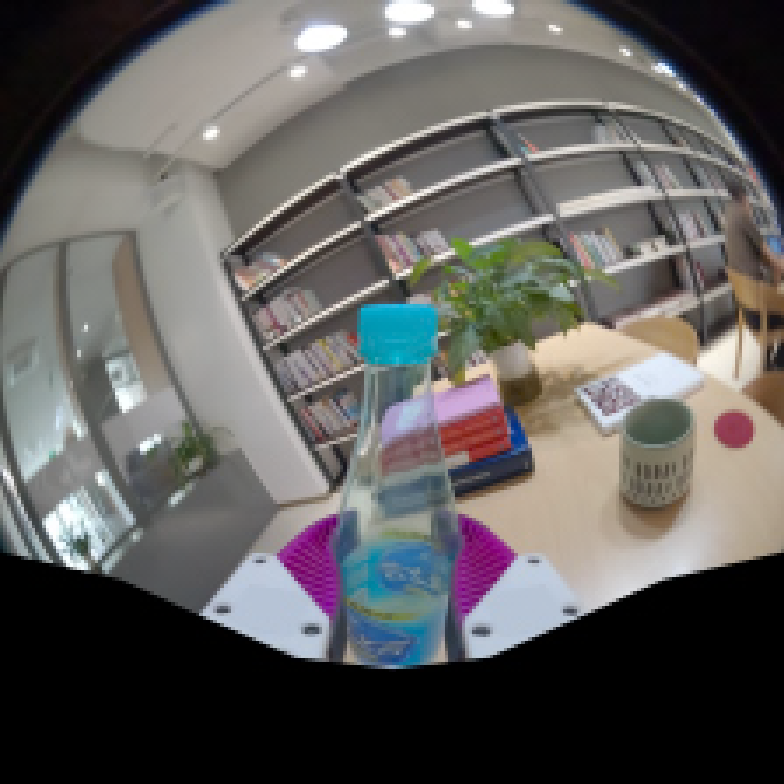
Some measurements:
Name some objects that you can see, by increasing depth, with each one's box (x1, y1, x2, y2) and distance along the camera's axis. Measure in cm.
- red book: [438, 406, 508, 441], 39.9 cm
- red book: [441, 427, 508, 455], 40.3 cm
- blue book: [448, 406, 536, 497], 41.4 cm
- green potted plant: [430, 238, 616, 406], 49.2 cm
- green potted plant: [172, 420, 224, 486], 208.7 cm

